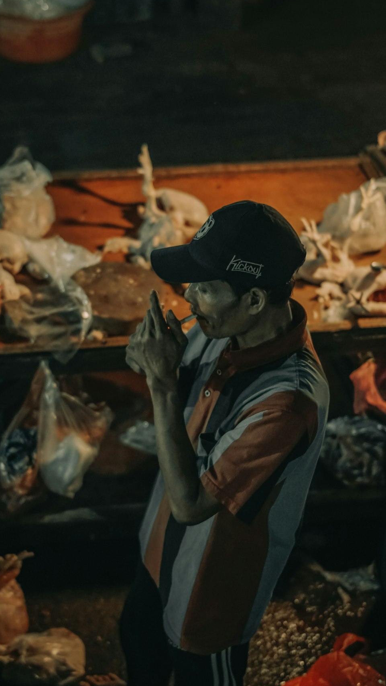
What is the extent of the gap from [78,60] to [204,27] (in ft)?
5.72

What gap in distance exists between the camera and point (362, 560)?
3352mm

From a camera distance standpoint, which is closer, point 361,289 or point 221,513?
point 221,513

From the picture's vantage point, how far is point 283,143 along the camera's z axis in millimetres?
6405

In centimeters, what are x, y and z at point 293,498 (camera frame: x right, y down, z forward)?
(27, 42, 187)

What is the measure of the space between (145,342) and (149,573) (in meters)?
0.94

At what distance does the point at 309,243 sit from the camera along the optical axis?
3244 mm

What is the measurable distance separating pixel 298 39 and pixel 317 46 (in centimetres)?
27

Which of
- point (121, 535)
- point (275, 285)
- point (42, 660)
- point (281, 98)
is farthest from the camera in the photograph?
point (281, 98)

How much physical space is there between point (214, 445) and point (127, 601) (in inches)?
33.3

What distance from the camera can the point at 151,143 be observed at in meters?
6.38

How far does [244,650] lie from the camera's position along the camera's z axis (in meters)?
2.18

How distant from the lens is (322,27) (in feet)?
27.8

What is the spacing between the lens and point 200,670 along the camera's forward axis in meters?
2.13

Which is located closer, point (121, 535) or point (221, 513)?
point (221, 513)

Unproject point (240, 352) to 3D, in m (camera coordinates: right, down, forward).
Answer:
(0.13, 0.03, 1.83)

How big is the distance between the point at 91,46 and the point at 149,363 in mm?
7013

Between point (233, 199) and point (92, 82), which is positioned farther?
point (92, 82)

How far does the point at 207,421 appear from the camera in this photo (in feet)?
6.48

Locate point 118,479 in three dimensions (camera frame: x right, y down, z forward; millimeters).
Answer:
(-356, 655, 3298)

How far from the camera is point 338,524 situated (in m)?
3.49

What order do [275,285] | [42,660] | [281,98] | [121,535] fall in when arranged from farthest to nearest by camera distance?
1. [281,98]
2. [121,535]
3. [42,660]
4. [275,285]

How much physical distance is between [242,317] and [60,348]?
123 centimetres
